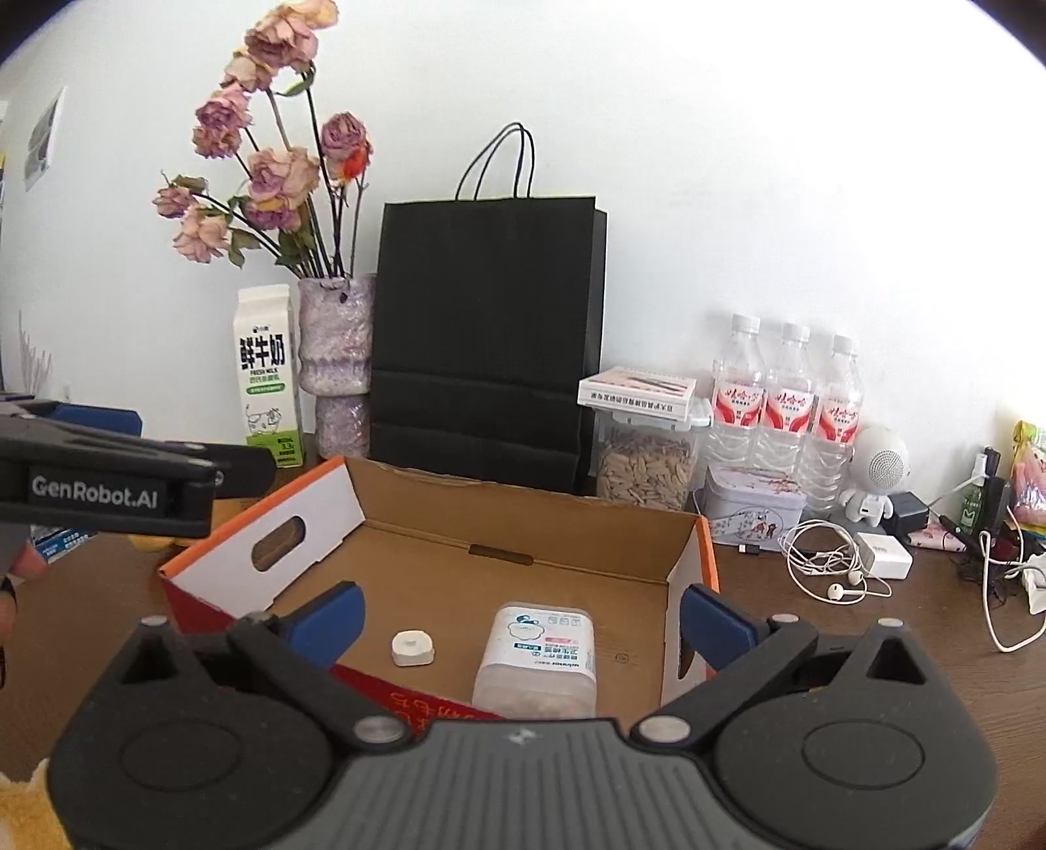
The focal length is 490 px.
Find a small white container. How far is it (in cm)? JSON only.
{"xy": [539, 659], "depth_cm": 25.2}
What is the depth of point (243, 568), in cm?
31.1
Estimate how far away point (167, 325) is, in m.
0.788
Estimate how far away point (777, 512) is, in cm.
44.6
